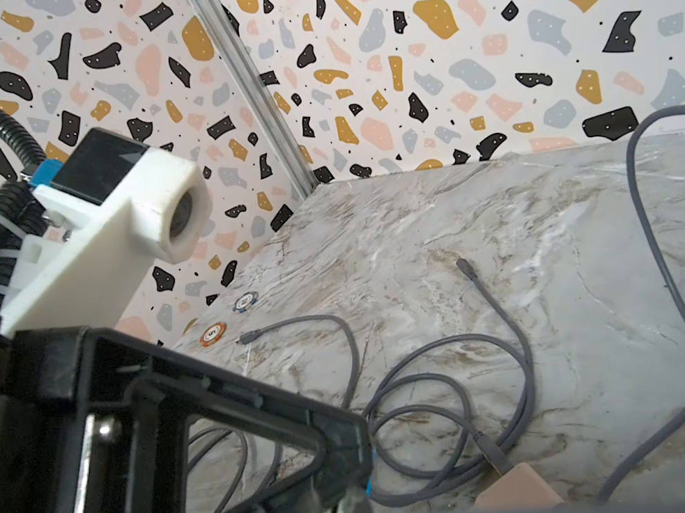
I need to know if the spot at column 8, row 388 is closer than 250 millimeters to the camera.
Yes.
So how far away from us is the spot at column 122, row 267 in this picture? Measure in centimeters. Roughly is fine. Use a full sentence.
The distance from the camera to the spot at column 122, row 267 is 16 centimeters.
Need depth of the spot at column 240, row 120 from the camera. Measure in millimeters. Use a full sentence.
Measured from the camera, the spot at column 240, row 120 is 834 millimeters away.
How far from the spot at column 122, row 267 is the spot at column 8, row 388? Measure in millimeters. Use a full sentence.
In the real scene, the spot at column 8, row 388 and the spot at column 122, row 267 are separated by 58 millimeters, point to point.
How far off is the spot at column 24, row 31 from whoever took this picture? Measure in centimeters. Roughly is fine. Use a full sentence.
The estimated depth of the spot at column 24, row 31 from the camera is 61 centimeters.
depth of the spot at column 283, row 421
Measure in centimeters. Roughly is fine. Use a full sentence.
The distance between the lens and the spot at column 283, row 421 is 13 centimeters.
